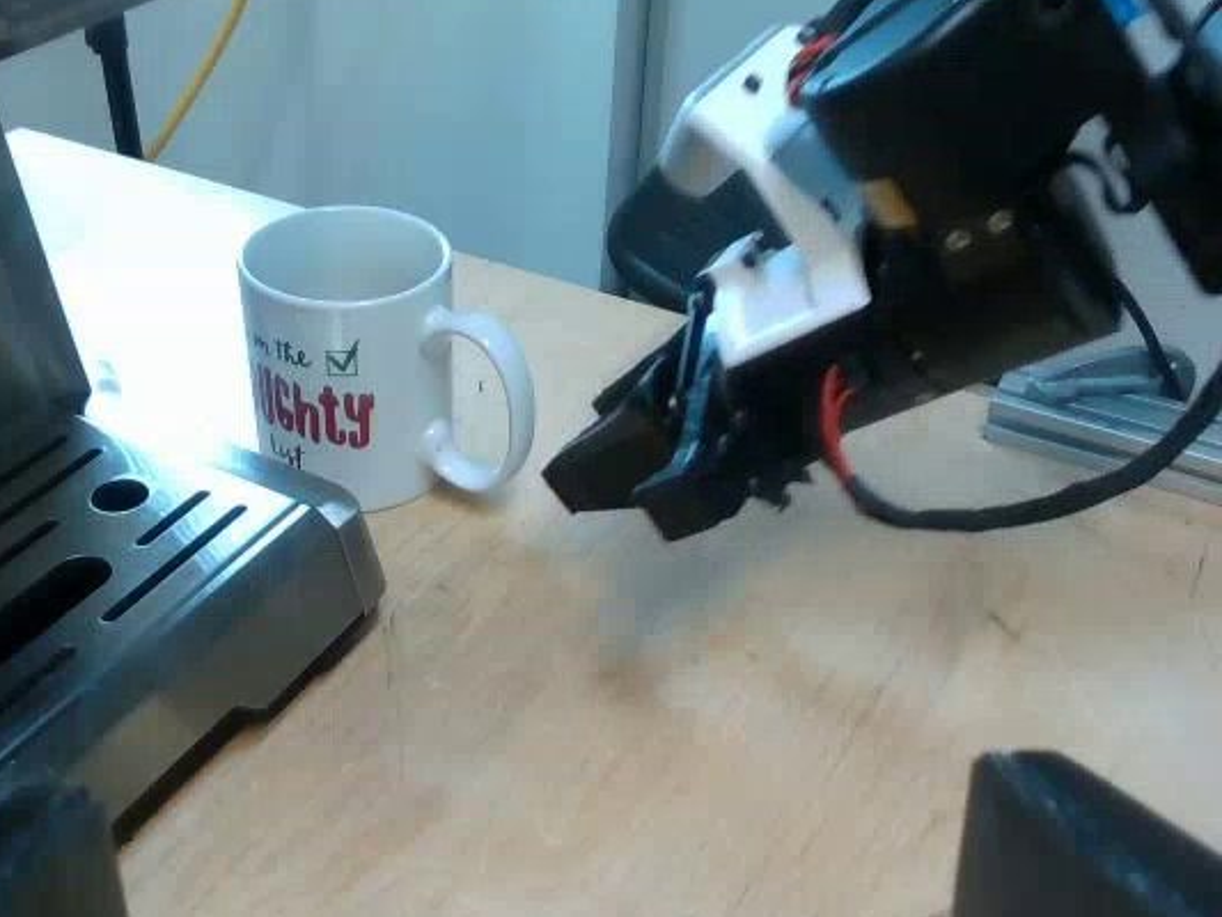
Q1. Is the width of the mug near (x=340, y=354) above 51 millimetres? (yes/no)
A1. Yes

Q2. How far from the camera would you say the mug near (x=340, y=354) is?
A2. About 50.4 centimetres.

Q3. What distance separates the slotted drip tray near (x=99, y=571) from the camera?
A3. Looks like 43.9 centimetres.

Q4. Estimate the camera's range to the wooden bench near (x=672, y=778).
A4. 44.3 centimetres from the camera.

